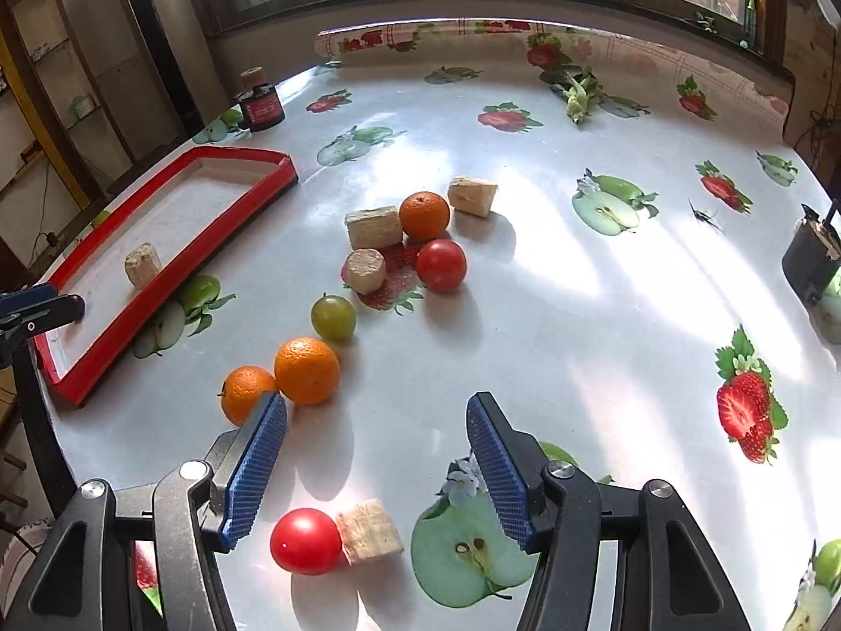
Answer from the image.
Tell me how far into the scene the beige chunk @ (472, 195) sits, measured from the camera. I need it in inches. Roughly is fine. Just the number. 10
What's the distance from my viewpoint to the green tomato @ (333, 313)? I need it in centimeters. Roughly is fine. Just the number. 21
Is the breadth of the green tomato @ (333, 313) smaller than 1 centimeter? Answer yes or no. no
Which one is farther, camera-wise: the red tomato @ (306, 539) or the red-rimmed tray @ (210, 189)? red-rimmed tray
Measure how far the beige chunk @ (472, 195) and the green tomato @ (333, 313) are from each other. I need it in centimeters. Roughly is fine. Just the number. 13
